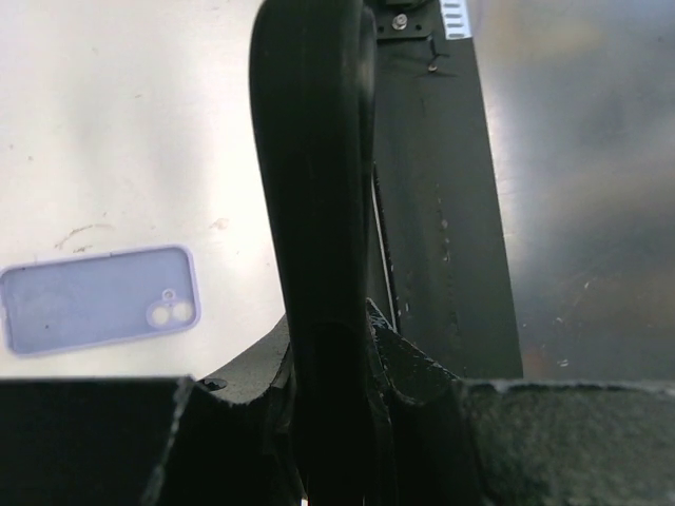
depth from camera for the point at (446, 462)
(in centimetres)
about 4.4 cm
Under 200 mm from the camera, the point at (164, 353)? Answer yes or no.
no
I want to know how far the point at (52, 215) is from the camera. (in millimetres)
about 342 mm
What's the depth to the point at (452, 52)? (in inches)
about 16.6 in
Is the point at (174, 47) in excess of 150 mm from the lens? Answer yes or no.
yes
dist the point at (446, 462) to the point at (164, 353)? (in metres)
about 0.356 m
